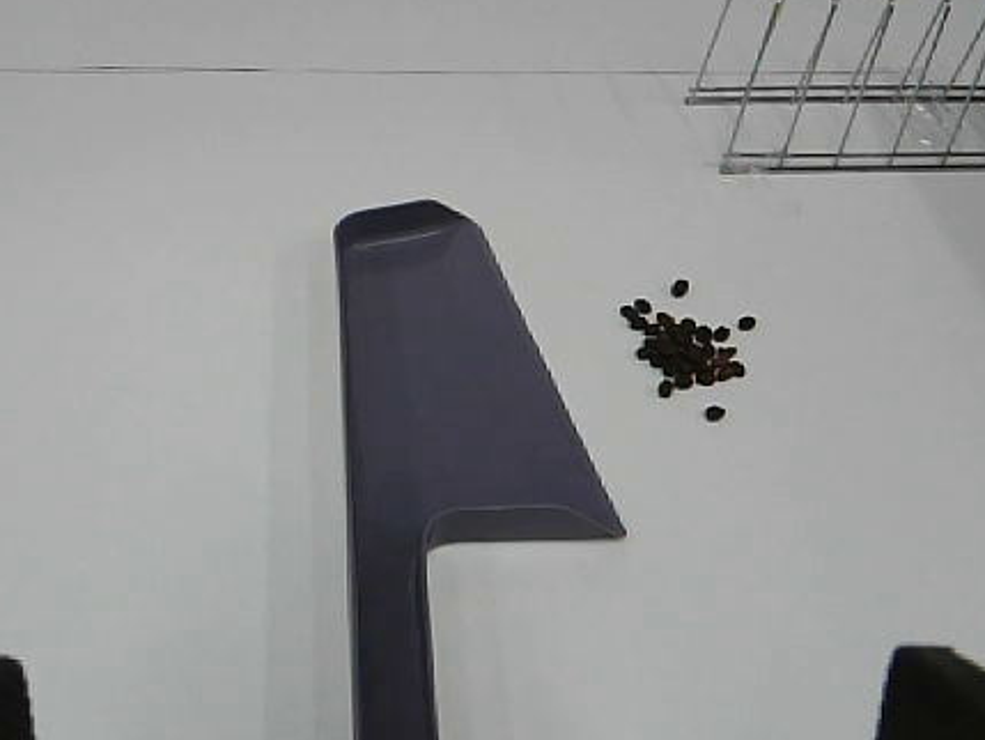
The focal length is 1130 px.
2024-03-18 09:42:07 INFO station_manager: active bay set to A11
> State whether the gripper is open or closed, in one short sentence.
The gripper is open.
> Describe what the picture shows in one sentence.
A dark purple-grey dustpan lies on a white surface beside a small pile of dark brown beans, with part of a metal wire rack at the top right and black gripper fingers at the lower edges.
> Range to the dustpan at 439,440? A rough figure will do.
488 millimetres.
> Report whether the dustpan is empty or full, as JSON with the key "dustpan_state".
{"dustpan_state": "empty"}
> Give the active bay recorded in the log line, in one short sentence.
The active bay is A11.
